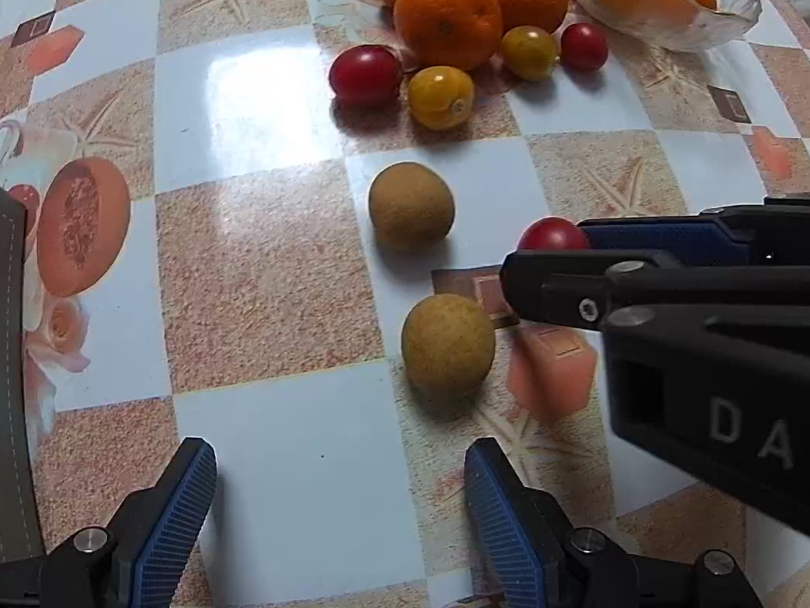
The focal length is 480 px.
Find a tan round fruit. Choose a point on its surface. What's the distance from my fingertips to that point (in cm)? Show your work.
Where the fingertips would meet: at (338, 445), depth ~ 13.1 cm
Tan round fruit: at (448, 333), depth ~ 11.5 cm
Ahead = object depth - fingertip depth = 11.5 - 13.1 = -1.6 cm
Right of the fingertips ~ 2.7 cm
Down from the fingertips ~ -3.2 cm
Total distance = sqrt(ahead**2 + right**2 + down**2) = sqrt((-1.6)**2 + 2.7**2 + (-3.2)**2) = 4.5 cm
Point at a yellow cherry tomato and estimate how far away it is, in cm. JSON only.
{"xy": [440, 92], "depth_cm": 13.4}
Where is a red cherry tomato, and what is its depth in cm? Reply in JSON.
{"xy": [366, 75], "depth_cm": 13.7}
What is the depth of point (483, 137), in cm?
15.0
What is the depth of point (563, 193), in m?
0.145
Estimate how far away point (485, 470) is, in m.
0.105
